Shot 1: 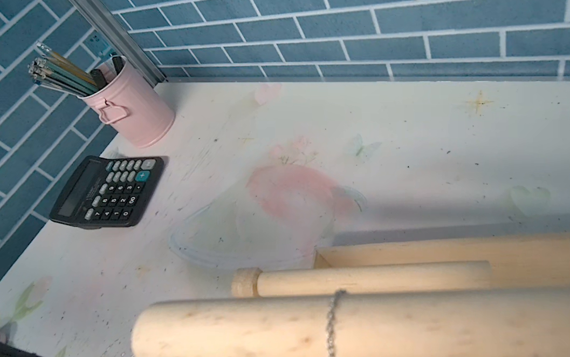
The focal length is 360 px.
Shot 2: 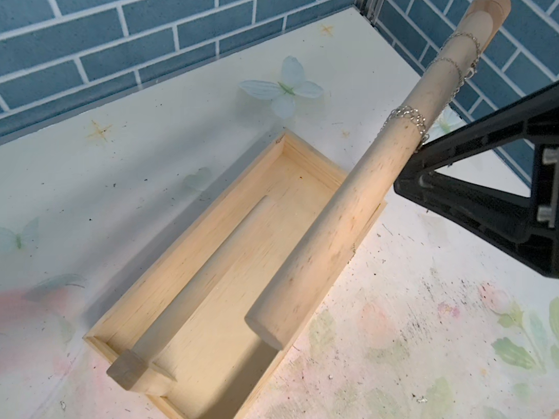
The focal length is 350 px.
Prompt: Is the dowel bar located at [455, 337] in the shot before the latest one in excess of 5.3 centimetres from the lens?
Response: Yes.

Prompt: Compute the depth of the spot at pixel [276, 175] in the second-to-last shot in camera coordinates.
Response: Looks like 49.7 centimetres.

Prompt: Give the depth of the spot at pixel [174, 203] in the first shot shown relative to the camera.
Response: The spot at pixel [174, 203] in the first shot shown sits about 56.2 centimetres away.

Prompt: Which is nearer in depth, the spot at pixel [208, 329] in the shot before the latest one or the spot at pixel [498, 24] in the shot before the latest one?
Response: The spot at pixel [208, 329] in the shot before the latest one is in front.

